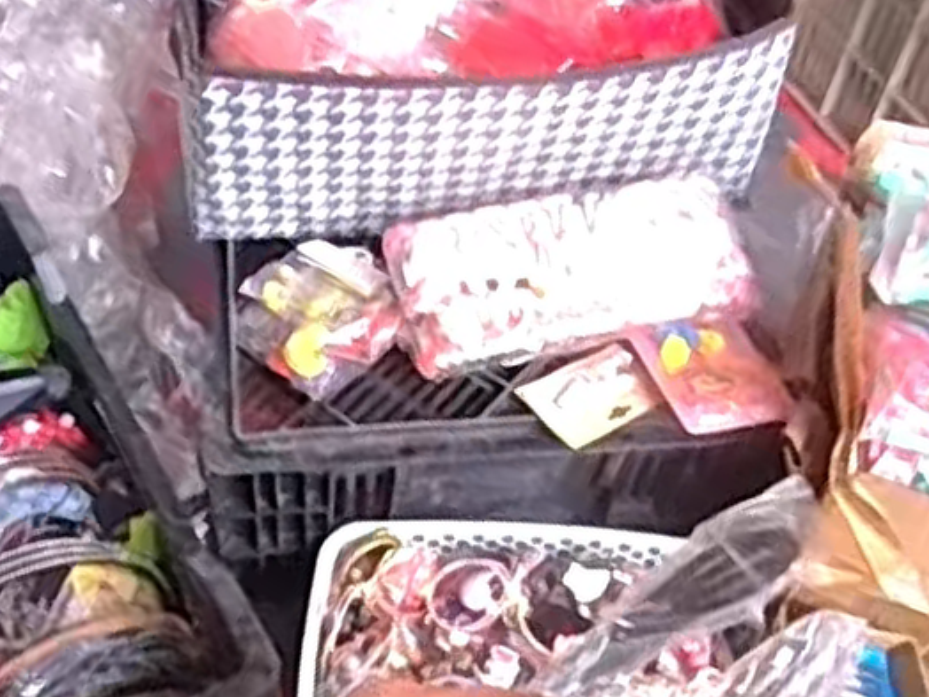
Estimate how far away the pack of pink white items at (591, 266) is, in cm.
79.8
